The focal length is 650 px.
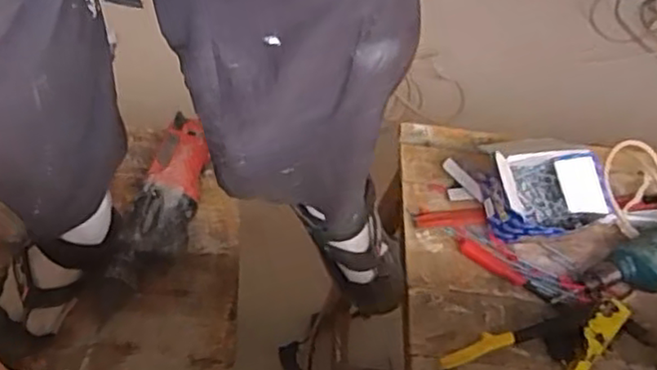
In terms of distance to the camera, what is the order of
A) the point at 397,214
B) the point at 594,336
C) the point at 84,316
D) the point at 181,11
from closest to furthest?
the point at 181,11, the point at 84,316, the point at 594,336, the point at 397,214

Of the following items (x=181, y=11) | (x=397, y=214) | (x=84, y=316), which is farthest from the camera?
(x=397, y=214)

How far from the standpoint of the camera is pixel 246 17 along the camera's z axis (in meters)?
0.502

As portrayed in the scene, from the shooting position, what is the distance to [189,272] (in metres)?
0.926

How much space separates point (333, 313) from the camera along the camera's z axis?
1.565m

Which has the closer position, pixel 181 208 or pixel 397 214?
pixel 181 208

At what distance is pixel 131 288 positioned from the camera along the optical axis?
2.891ft

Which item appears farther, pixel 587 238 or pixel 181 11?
pixel 587 238

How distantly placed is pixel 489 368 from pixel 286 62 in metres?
0.582

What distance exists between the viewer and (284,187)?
2.278 feet

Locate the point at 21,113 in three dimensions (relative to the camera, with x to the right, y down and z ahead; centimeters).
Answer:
(-29.1, -6.9, 57.5)

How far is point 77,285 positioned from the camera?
33.45 inches

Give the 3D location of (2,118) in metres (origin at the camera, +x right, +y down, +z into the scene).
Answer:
(-0.305, -0.064, 0.561)

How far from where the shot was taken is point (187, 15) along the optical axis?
541 mm

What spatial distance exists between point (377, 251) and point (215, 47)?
44.2cm

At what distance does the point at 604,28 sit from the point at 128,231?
197.6 centimetres

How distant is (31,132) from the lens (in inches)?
23.84

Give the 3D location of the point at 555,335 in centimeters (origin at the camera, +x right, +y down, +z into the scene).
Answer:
(28.8, 20.2, 97.2)

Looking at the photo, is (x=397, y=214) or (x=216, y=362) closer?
(x=216, y=362)

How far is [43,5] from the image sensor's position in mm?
518

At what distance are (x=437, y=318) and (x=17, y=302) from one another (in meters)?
0.576

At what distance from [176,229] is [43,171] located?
0.804ft

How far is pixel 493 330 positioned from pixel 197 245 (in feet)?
1.364
